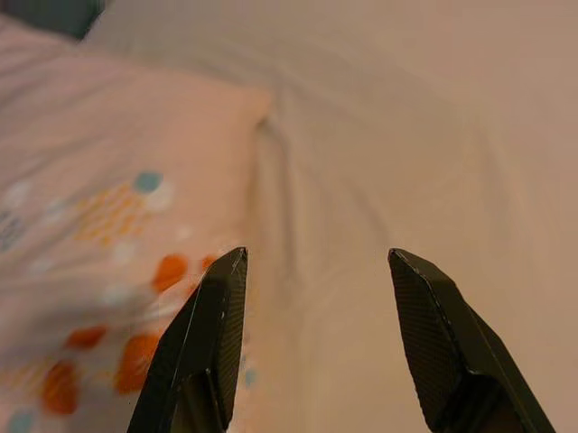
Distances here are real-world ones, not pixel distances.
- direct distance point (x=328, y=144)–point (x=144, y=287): 0.328 meters
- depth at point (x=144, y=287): 0.291 meters
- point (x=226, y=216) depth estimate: 0.367 meters
